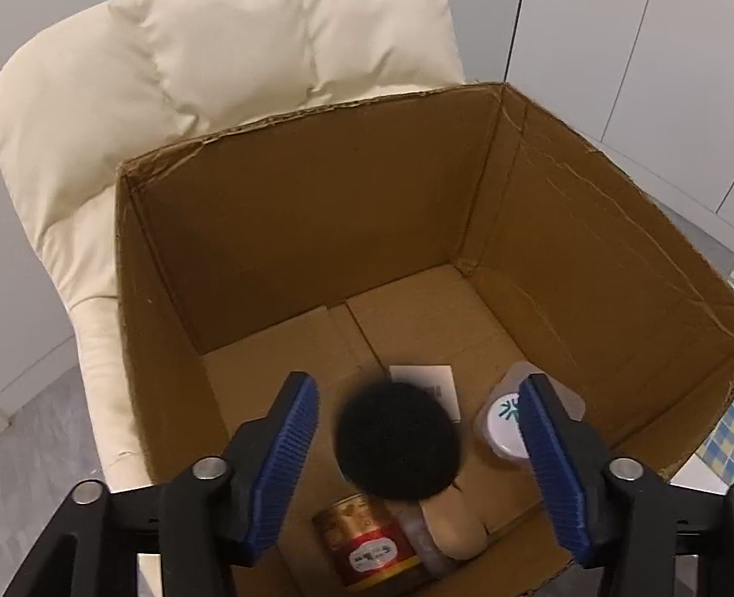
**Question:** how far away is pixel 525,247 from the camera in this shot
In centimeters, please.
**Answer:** 37.1

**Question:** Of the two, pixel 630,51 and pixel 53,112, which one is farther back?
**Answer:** pixel 630,51

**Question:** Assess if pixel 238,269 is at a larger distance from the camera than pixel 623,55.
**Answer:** no

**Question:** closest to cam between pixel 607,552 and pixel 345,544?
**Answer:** pixel 607,552

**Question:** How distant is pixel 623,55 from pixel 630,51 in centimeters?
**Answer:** 3.2

